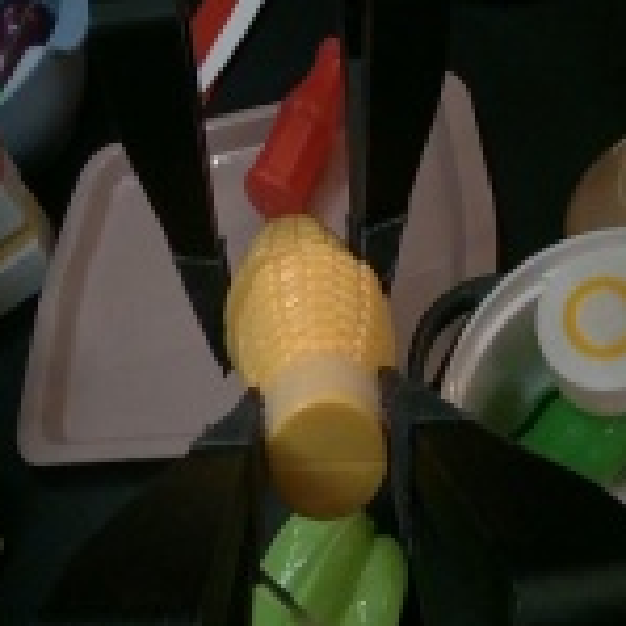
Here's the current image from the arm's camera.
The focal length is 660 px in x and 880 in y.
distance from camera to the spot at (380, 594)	17.9 cm.
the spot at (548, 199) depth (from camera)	23.8 cm.
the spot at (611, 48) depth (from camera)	25.7 cm.
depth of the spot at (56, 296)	26.3 cm.
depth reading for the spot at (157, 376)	25.0 cm.
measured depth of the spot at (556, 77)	25.9 cm.
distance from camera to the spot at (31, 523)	24.0 cm.
